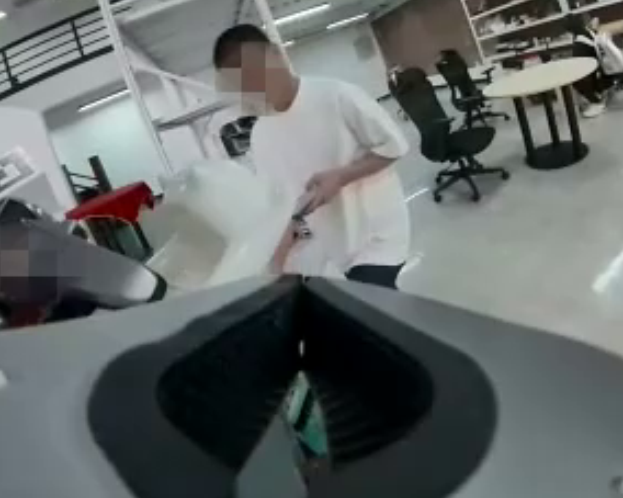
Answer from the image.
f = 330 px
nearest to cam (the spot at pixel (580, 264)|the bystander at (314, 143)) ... The bystander at (314, 143).
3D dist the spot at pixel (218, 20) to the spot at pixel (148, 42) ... 0.35 meters.
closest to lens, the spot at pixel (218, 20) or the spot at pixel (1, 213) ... The spot at pixel (1, 213).
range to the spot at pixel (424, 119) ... 2.37 meters.
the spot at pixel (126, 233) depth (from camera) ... 3.45 meters.
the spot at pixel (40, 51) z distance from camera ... 3.76 meters.
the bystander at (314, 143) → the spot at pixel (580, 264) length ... 1.48 meters.
